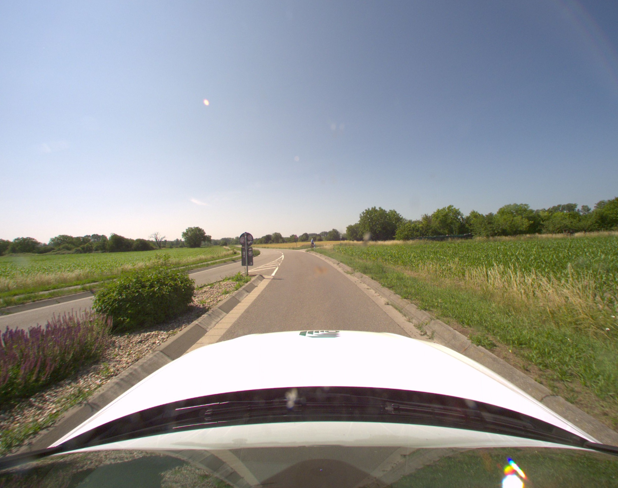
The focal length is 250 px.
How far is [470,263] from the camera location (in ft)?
41.5

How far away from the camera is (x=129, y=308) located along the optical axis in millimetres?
4316

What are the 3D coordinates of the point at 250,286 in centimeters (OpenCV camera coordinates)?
(-182, 132, 782)

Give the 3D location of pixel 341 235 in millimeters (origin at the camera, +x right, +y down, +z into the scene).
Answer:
(6657, -1683, 49003)

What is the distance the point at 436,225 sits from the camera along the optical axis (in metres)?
64.9

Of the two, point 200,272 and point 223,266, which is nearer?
point 200,272

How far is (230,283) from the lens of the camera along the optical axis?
824 centimetres

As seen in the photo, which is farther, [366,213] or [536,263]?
[366,213]

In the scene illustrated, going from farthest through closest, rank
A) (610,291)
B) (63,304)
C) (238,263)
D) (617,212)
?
(617,212) > (238,263) > (63,304) > (610,291)

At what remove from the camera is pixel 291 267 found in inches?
542

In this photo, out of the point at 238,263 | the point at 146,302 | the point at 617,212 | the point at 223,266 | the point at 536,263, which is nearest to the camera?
the point at 146,302

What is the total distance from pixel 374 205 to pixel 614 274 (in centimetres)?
6529

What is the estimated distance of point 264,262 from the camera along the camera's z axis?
18.2 metres

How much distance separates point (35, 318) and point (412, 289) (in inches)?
359

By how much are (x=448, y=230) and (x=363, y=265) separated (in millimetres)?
61000

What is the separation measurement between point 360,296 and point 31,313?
27.8 ft

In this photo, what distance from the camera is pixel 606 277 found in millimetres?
6923

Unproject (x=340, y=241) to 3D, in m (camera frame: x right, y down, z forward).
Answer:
(6.51, -0.47, 50.95)

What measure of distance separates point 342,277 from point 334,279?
1.51ft

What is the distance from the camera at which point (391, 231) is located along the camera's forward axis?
67.4 metres

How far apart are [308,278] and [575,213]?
77661mm

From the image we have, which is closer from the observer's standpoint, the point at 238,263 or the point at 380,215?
the point at 238,263

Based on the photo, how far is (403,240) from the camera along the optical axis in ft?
158
